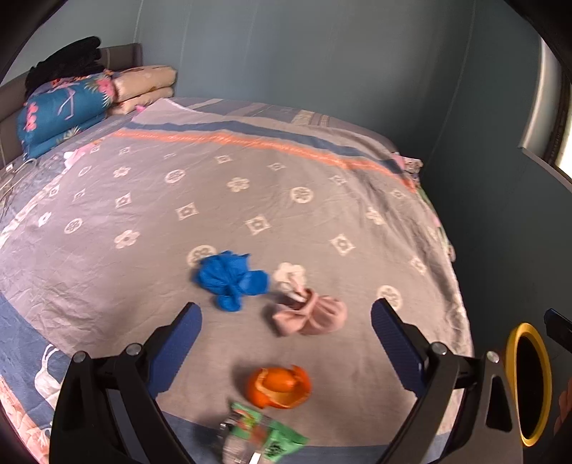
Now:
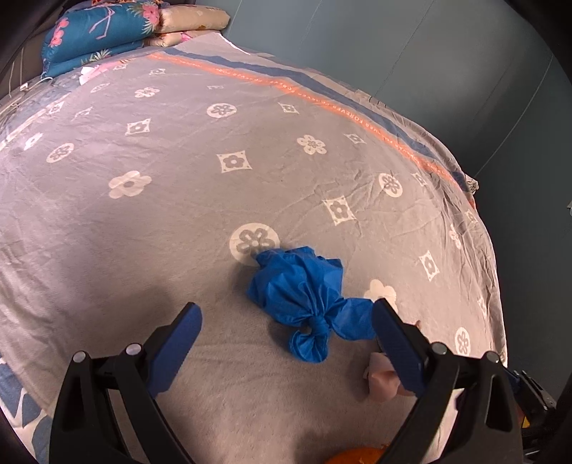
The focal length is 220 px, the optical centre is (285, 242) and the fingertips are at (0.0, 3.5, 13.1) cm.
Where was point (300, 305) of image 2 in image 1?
[219, 279]
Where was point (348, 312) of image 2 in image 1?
[248, 280]
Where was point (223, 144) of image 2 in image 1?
[178, 201]
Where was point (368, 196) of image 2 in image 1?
[281, 209]
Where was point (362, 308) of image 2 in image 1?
[256, 275]
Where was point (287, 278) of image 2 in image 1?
[211, 267]
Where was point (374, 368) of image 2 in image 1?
[274, 312]
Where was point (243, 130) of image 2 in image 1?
[190, 188]
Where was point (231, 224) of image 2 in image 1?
[187, 249]
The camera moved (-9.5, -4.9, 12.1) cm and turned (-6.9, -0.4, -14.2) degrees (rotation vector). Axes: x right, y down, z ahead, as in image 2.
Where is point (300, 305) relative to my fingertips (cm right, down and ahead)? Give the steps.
Same point in image 1: (219, 279)
Lens distortion: small
With the camera's turn undone = (219, 279) rotated by (6.9, 0.4, 14.2) degrees = (217, 236)
Disparity in x = 217 − 300 = -83 px
Pixels from centre = 217 − 285 = -68 px
Depth = (focal length × move right − pixels from centre × move ahead) ÷ disparity = (220 × (-9.5) − (-68) × 12.1) ÷ (-83) = (-2090 − (-822.8)) ÷ (-83) = -1267.2 ÷ (-83) = 15.3 cm
Right of the camera = (x − centre x) × depth ÷ focal length = (300 − 285) × 15.3 ÷ 220 = 1.0 cm
Down from the camera = (y − centre y) × depth ÷ focal length = (305 − 242) × 15.3 ÷ 220 = 4.4 cm
From the fingertips = (right, down, depth) − fingertips = (1.0, 4.4, 15.3) − (0.0, 3.5, 13.1) = (1.0, 0.9, 2.2) cm
Would closing now pinch that exact spot? no
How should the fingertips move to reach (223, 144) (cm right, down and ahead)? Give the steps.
Same point in image 1: (178, 201)
Lens distortion: too large to triangulate
Depth by eye ≈ 25.2 cm
Right of the camera ≈ -7.9 cm
Down from the camera ≈ -12.5 cm
From the fingertips = (right, down, depth) − fingertips = (-7.9, -12.5, 25.2) − (0.0, 3.5, 13.1) = (-7.9, -16.0, 12.1) cm
Would closing now pinch that exact spot? no
